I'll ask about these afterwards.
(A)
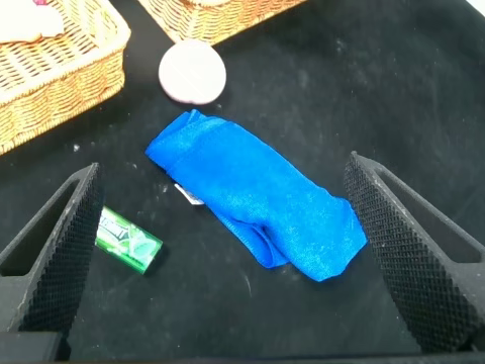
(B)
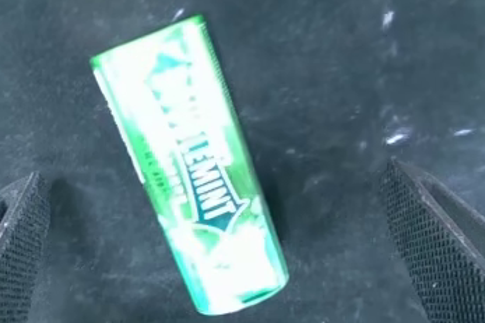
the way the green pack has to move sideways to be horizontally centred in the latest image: right.
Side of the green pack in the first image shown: left.
